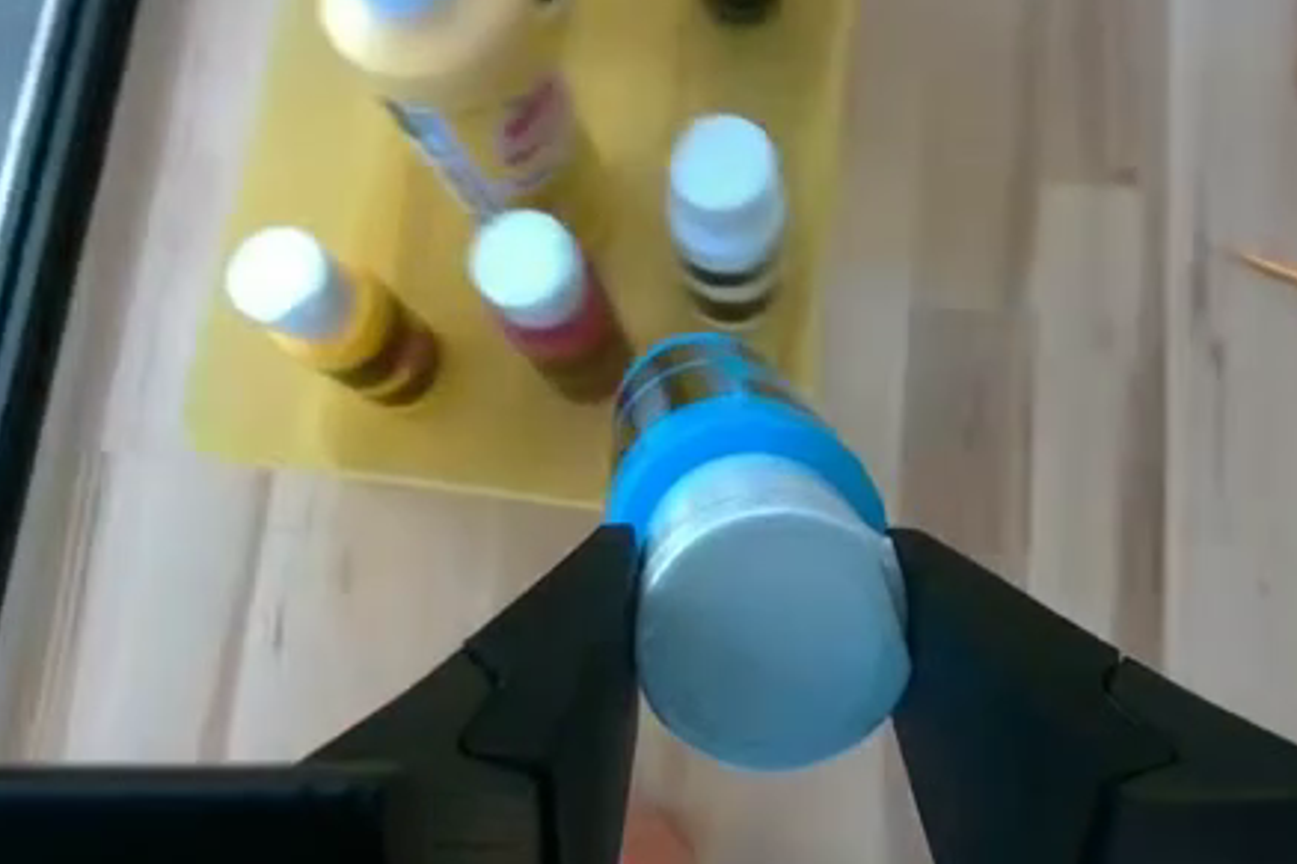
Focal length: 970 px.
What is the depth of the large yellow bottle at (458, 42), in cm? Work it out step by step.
True size: about 4.5 cm
Endpoints: (365, 80), (539, 11)
Apparent size = sqrt((539 - 365)^2 + (80 - 11)^2) = 187 px
Depth = focal length * true size / apparent size = 970 * 4.5 / 187 = 23.3 cm
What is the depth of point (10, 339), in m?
0.354
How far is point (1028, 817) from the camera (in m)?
0.069
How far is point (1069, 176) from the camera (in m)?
0.343
